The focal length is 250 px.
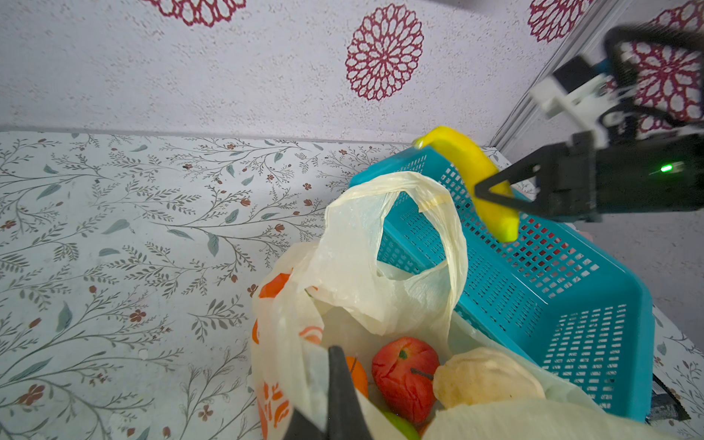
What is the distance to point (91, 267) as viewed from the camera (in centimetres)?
27.2

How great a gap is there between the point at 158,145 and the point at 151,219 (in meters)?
0.168

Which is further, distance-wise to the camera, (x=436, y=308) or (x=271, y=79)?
(x=271, y=79)

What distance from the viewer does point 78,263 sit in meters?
0.270

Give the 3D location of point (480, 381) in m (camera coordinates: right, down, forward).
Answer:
(0.101, 0.120, 0.209)

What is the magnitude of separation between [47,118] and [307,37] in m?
0.484

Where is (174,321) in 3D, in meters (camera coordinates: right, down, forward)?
(-0.203, 0.109, 0.265)

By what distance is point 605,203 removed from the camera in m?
0.234

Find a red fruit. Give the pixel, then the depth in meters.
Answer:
(404, 376), 0.242 meters

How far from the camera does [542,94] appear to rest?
0.269 meters

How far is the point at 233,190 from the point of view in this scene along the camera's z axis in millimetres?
408

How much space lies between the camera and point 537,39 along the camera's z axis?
24.61 inches

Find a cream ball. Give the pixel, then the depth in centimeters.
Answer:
(484, 380), 20.9 centimeters

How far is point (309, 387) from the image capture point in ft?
0.235

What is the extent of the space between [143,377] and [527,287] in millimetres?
552

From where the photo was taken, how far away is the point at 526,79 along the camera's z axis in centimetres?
69.9

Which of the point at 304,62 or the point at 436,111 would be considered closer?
the point at 304,62

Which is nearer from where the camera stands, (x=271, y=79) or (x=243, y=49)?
(x=243, y=49)

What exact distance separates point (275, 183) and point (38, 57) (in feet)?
1.299
